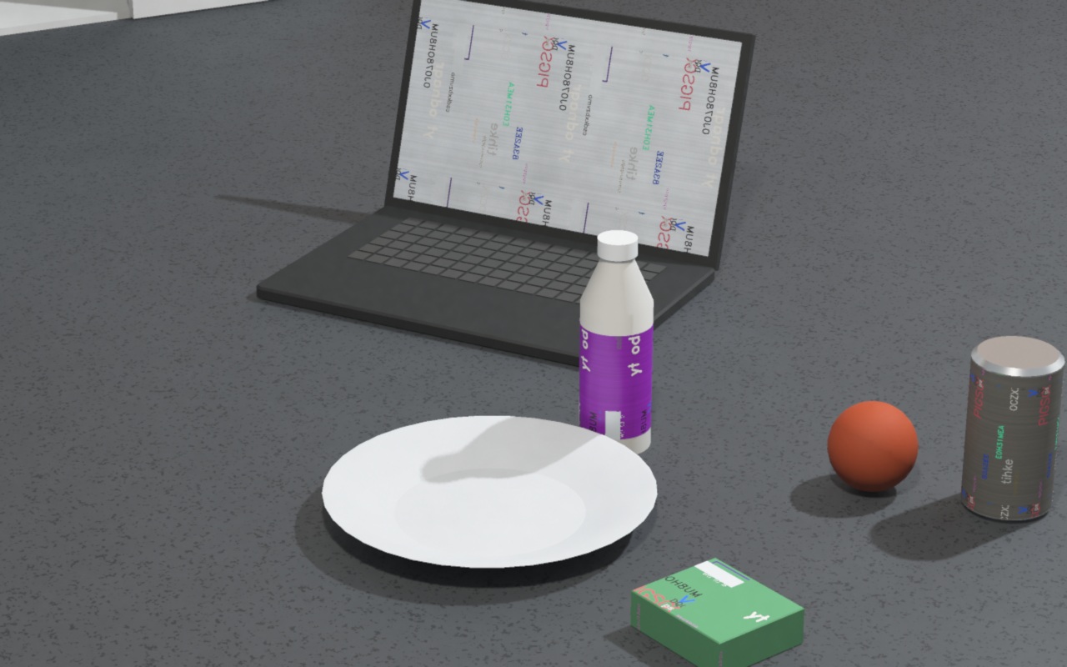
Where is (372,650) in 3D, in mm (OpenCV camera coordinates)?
(-106, 209, 1698)

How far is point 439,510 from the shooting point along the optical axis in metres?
1.873

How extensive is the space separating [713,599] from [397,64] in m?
1.285

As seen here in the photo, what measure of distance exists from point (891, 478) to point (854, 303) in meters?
0.382

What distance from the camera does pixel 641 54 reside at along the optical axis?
2.305 m

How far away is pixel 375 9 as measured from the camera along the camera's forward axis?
3067mm

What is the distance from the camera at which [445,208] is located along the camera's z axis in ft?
7.872

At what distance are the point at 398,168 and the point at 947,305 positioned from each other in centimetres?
53.4

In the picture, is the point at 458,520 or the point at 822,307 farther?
the point at 822,307

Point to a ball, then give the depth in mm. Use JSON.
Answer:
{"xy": [872, 446], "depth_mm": 1872}

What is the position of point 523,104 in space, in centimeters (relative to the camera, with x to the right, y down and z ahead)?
(-1.0, -20.9, 235.9)

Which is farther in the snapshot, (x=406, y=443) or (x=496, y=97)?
(x=496, y=97)

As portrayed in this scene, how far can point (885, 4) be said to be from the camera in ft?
10.133

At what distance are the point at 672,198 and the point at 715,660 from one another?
0.717 m

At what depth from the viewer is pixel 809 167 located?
256.1 centimetres

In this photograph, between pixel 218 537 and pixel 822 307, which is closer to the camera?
pixel 218 537

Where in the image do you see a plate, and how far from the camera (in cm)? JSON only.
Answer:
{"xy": [489, 491], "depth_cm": 190.1}

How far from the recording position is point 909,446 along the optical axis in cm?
188.2

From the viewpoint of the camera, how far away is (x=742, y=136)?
8.684 feet
